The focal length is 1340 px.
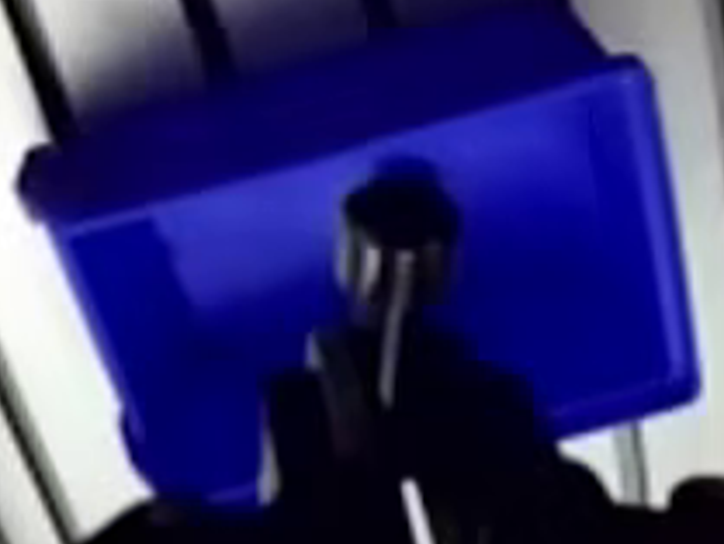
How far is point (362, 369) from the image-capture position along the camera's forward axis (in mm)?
166

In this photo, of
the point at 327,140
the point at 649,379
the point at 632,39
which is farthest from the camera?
the point at 632,39

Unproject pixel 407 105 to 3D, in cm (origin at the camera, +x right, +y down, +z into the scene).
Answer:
(1.1, -4.1, 33.1)

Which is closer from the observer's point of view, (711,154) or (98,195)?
(98,195)

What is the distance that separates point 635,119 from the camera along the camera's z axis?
328 millimetres

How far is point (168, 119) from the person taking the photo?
36.5cm

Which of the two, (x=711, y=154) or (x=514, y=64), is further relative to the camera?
(x=711, y=154)

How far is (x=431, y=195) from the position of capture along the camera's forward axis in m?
0.17

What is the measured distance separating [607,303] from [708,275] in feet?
0.18

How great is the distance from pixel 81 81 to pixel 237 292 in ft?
0.27

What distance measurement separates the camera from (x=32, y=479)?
1.470 ft

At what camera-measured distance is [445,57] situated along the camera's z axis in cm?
35.2

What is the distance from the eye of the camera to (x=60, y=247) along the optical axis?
36.5 centimetres

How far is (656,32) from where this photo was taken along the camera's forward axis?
1.280ft

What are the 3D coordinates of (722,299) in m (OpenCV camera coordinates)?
(0.122, 0.009, 0.437)

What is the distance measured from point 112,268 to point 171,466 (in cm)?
6.0

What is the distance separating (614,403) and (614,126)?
0.08 meters

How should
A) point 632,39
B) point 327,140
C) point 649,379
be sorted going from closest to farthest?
point 327,140, point 649,379, point 632,39

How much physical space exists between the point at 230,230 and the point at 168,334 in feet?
0.12

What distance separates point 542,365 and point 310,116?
102 mm

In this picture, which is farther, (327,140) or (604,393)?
(604,393)

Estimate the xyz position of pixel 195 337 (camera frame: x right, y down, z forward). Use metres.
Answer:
(-0.052, 0.021, 0.417)

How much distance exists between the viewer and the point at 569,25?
0.35 meters
